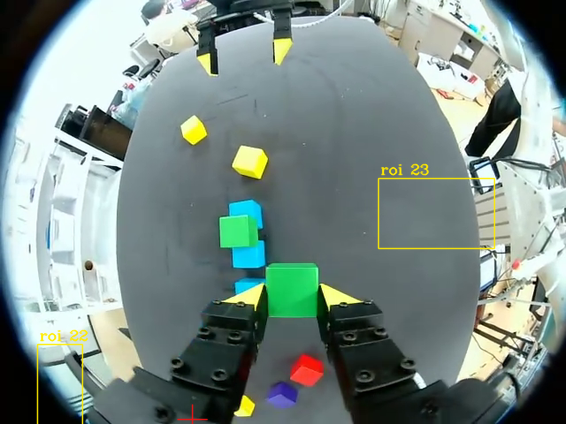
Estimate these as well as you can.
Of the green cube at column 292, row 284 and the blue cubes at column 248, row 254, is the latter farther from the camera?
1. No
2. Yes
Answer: 2
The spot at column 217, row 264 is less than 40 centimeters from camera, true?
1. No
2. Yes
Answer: 2
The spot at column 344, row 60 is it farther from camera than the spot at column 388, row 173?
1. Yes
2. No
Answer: 1
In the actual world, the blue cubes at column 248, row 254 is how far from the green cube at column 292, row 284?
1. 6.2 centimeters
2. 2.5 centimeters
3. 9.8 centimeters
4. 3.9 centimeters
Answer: 3
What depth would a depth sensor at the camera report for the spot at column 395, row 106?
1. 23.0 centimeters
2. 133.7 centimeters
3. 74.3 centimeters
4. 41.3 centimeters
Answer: 1
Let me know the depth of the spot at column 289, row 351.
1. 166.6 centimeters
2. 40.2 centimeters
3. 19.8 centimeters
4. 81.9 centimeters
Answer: 3
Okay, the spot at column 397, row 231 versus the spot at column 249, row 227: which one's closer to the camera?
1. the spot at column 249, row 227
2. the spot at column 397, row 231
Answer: 1
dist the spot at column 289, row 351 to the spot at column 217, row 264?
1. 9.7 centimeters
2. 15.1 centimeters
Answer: 2
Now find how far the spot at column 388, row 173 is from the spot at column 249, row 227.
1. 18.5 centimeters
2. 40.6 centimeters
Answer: 1
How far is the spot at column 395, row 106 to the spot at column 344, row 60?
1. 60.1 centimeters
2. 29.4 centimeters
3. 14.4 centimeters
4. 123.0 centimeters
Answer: 3
